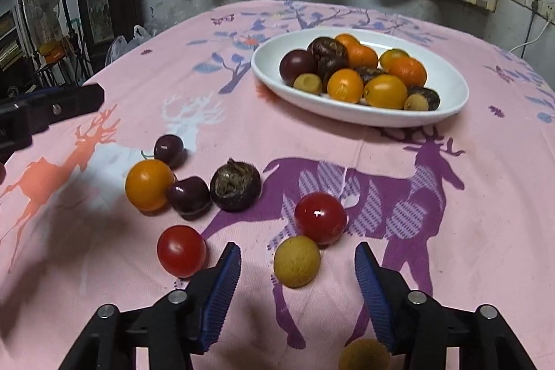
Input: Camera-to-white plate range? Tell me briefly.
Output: I'd say 26.8 centimetres.
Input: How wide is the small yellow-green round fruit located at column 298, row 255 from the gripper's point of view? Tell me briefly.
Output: Close to 2.4 centimetres.
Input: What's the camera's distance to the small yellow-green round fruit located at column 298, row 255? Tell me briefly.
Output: 12.7 centimetres from the camera.
